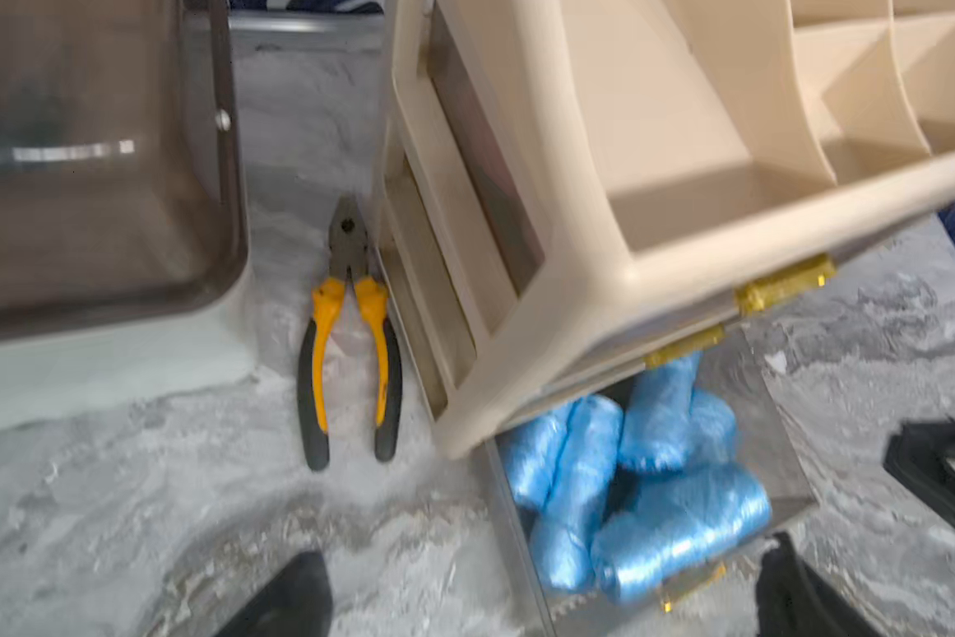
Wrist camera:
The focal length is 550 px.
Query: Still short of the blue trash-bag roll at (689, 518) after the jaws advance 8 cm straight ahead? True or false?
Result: True
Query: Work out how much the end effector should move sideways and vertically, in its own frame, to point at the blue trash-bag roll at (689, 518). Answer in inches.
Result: right 3.0, down 6.2
